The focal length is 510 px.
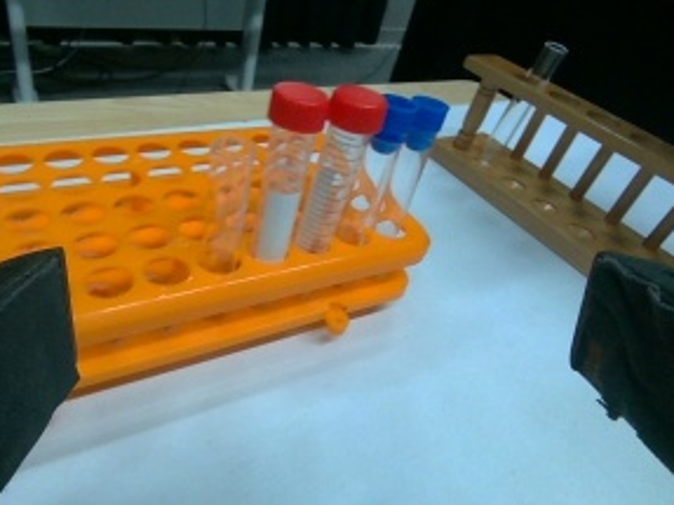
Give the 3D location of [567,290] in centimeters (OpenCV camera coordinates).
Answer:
(14.4, 2.4, 34.1)

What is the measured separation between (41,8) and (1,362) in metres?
1.693

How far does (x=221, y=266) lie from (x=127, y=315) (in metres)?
0.045

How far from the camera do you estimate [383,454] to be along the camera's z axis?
21.5 centimetres

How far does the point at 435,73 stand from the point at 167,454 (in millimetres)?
1427

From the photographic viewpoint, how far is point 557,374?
27.9 cm

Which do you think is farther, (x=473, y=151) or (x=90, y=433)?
(x=473, y=151)

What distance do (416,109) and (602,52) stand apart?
1065mm

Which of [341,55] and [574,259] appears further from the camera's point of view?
[341,55]

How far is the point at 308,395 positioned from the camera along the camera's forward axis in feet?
0.744

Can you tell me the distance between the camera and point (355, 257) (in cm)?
23.4

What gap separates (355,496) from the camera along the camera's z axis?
197mm

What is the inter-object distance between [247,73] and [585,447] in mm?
1782

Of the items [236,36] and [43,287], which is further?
[236,36]

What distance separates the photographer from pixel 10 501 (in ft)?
0.524

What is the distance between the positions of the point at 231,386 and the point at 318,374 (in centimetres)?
4.1

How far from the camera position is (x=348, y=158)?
7.70 inches

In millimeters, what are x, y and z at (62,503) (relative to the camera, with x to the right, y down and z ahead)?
(-94, 86, 164)

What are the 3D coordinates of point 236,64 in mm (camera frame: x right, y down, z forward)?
(-427, -791, 2104)

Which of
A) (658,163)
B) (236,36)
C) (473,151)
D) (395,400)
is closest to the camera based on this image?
(395,400)

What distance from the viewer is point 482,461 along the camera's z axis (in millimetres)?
226

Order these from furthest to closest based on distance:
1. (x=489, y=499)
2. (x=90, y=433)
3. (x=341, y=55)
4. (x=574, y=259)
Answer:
1. (x=341, y=55)
2. (x=574, y=259)
3. (x=489, y=499)
4. (x=90, y=433)

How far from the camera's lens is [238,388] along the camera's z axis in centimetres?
21.9
